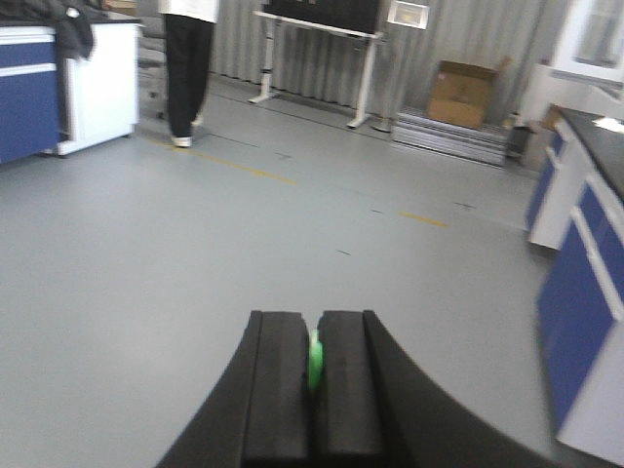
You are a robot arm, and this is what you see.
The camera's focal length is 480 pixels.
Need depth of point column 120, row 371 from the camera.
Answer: 56.5in
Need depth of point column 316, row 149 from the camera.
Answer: 147.3in
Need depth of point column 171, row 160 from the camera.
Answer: 119.5in
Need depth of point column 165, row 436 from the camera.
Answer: 49.9in
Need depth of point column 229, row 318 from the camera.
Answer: 68.5in
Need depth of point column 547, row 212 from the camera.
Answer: 100.0in
